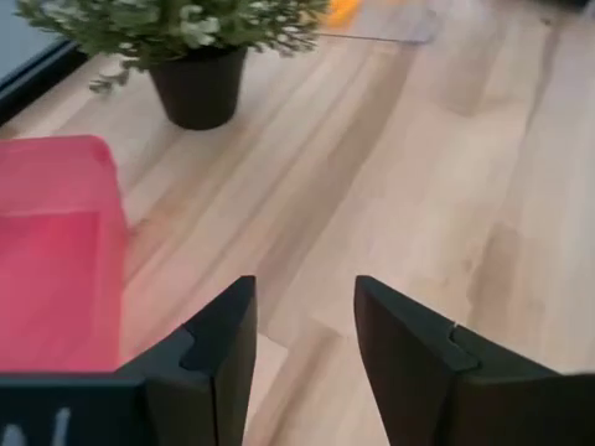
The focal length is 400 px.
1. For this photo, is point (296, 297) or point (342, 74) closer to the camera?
point (296, 297)
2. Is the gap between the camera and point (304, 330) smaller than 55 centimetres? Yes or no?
yes
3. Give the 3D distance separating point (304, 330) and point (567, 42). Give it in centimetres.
44
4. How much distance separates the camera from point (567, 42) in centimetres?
46
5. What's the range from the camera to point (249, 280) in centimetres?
10
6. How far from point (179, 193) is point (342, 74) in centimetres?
20
